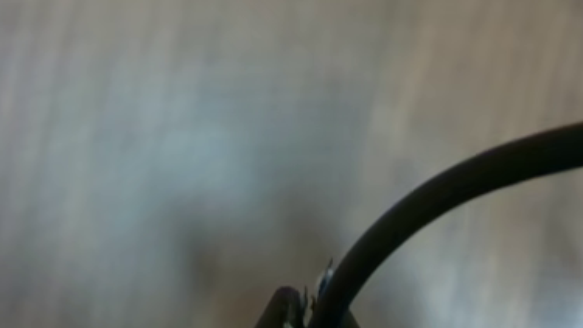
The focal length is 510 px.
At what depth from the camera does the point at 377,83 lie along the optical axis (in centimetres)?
14.5

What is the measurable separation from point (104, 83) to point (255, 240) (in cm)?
6.0

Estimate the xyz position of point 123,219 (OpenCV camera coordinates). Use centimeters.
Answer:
(-4.5, 1.5, 13.8)

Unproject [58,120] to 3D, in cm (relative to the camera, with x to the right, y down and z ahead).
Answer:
(-6.3, -1.2, 14.0)

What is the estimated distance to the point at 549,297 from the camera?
0.141 metres

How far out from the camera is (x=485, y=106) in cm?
14.6

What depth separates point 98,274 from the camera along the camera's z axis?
5.37 inches

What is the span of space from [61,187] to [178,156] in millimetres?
32

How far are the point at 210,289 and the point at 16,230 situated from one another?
53 millimetres

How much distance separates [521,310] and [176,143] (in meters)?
0.107

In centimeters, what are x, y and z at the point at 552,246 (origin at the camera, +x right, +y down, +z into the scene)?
(7.5, 2.4, 14.3)

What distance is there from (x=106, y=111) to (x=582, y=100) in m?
0.139

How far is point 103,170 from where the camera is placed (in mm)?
139

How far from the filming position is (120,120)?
0.141 metres

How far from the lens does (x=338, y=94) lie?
0.474ft

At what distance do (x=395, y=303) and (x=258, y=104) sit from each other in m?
0.067

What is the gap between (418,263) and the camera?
0.140 metres

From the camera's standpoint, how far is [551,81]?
148 millimetres
